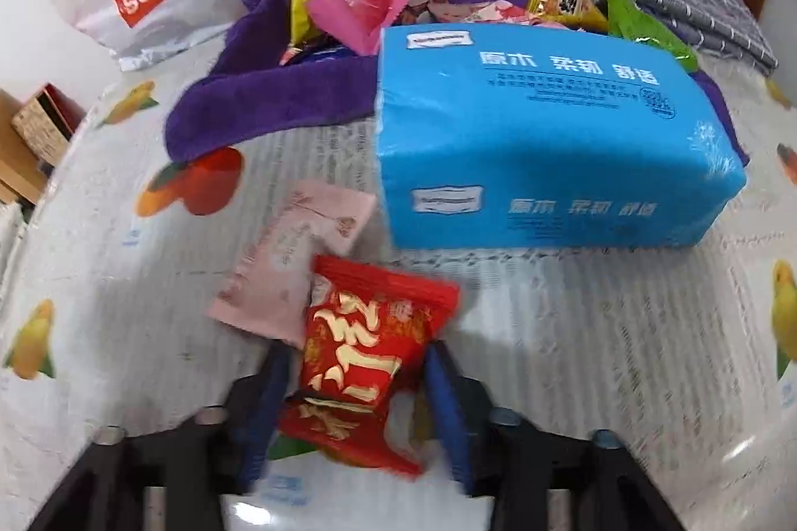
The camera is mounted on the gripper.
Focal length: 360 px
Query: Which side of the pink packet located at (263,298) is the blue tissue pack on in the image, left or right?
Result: right
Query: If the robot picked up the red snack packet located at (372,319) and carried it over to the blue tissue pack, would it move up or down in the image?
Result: up
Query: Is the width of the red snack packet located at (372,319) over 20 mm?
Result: yes
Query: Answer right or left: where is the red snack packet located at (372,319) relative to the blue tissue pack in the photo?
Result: left
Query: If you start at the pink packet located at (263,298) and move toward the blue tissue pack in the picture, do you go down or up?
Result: up
